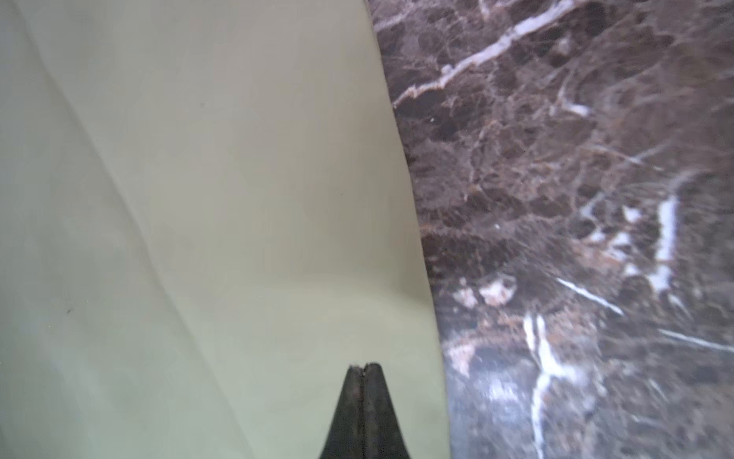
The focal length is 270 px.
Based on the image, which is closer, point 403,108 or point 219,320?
point 403,108

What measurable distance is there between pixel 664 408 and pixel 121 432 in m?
0.300

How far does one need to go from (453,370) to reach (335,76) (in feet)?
0.490

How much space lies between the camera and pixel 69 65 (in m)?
0.151

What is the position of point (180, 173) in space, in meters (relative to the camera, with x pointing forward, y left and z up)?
(0.147, 0.104, 0.029)

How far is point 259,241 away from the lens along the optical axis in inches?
5.64

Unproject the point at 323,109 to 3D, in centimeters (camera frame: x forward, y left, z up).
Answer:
(13.2, 2.2, 5.6)

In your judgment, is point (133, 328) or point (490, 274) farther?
point (133, 328)

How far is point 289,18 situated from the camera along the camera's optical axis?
0.429 ft

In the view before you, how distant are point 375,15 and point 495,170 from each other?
0.290 feet

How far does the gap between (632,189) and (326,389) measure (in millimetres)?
172

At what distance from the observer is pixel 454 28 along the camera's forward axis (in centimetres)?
12.0

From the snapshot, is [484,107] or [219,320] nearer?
[484,107]

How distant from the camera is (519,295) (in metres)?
0.126

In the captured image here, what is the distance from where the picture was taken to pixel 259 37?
134 mm

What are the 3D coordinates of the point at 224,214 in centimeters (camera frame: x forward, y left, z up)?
(14.5, 7.8, 0.8)

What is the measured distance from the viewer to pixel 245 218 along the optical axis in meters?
0.143

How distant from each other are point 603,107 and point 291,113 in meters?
0.142

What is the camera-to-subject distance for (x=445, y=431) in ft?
0.450

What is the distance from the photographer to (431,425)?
138mm

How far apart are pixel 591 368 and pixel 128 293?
0.252m
